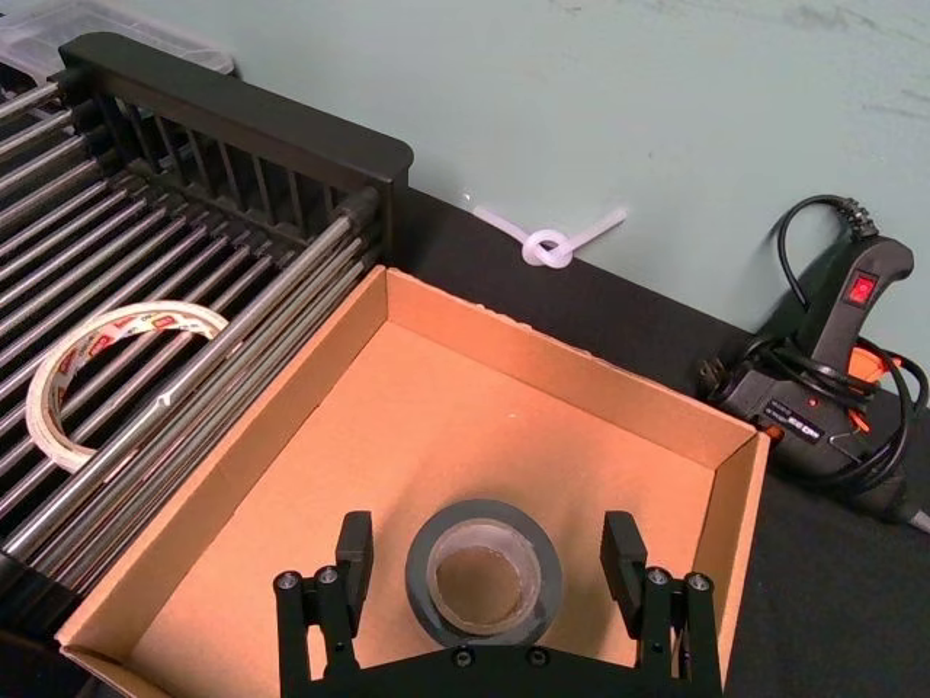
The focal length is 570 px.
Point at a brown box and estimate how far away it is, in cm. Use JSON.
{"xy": [425, 403], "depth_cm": 28.7}
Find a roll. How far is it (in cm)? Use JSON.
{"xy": [483, 563], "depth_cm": 24.2}
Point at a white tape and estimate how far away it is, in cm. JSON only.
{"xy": [156, 316], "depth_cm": 28.5}
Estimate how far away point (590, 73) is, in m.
0.275
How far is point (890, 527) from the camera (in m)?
0.266
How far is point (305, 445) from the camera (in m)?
0.268
